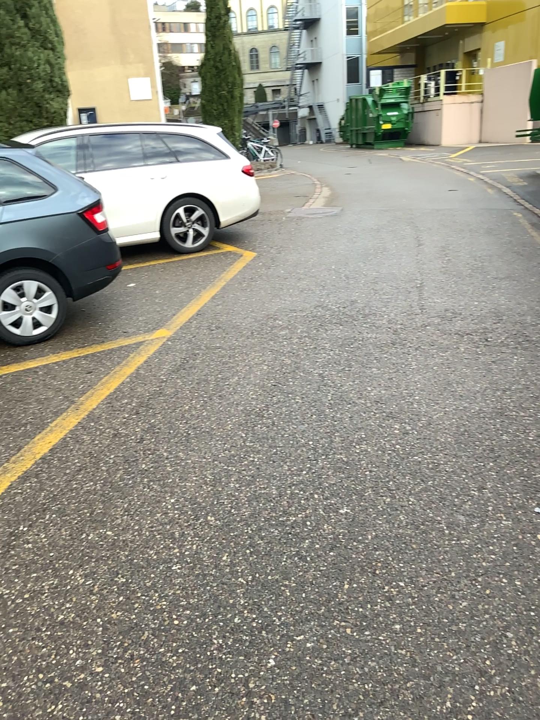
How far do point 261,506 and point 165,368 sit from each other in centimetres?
168

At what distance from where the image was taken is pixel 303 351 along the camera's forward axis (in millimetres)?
4184

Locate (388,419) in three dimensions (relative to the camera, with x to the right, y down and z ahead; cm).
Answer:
(64, 36, 323)

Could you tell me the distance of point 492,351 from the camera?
3986 millimetres

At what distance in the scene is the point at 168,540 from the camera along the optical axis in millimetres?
2385

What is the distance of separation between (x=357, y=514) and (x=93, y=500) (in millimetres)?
1160

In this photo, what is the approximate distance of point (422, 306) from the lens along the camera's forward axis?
4.82 meters

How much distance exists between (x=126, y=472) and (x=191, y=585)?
86cm

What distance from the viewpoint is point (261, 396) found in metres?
3.57

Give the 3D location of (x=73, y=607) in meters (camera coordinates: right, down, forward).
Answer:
(-0.68, 0.88, 2.07)

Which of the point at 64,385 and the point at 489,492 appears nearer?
the point at 489,492

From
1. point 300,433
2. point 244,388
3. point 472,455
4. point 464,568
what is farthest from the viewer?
point 244,388

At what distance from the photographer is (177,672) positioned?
1812 mm

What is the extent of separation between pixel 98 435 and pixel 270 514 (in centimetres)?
118

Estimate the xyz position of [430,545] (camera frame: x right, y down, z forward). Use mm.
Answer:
(616, 739, 2283)

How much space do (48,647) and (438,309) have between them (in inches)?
146

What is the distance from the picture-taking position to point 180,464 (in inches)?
115

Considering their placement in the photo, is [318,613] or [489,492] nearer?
[318,613]

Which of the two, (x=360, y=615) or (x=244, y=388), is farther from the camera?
(x=244, y=388)

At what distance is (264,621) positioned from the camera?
77.8 inches

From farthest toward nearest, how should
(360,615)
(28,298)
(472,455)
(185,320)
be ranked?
(185,320) > (28,298) > (472,455) > (360,615)

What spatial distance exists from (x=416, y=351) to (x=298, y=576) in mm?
2242

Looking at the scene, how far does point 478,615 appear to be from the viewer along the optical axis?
1.96 metres
